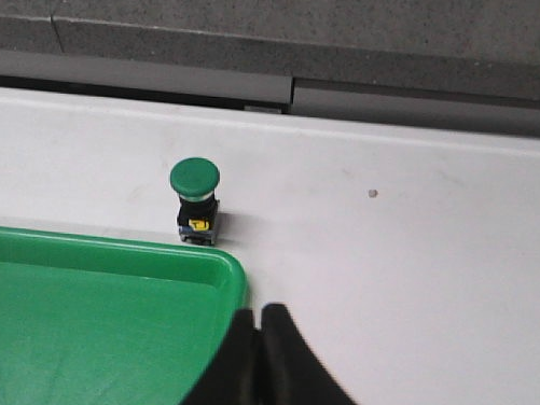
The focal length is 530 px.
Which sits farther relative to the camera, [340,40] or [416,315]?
[340,40]

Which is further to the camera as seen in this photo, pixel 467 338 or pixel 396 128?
pixel 396 128

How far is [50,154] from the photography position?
0.511 m

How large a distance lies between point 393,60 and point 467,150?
126 millimetres

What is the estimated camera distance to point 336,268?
446 millimetres

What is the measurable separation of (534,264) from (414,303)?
11.3 cm

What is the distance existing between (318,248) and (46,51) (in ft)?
1.049

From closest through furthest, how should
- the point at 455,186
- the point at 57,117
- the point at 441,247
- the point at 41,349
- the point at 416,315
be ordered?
the point at 41,349
the point at 416,315
the point at 441,247
the point at 455,186
the point at 57,117

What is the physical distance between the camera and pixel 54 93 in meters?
0.563

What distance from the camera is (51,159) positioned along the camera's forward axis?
1.662 ft

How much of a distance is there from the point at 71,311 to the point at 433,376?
0.914 feet

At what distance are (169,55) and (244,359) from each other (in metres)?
0.451

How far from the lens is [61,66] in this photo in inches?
21.53

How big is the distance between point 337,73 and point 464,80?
0.368ft

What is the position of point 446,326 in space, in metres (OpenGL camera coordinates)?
(0.137, -0.097, -0.419)

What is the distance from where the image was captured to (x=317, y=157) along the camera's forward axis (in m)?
0.521

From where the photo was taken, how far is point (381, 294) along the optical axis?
43.4 centimetres

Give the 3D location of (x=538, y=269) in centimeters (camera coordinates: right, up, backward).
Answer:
(22.4, -5.6, -45.4)

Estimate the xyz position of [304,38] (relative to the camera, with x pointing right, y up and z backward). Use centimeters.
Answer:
(3.1, 14.7, -47.7)

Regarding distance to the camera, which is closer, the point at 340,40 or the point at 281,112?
the point at 340,40

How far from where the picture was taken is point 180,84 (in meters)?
0.549

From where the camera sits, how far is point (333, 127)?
546mm

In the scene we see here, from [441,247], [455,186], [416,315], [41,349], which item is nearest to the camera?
[41,349]
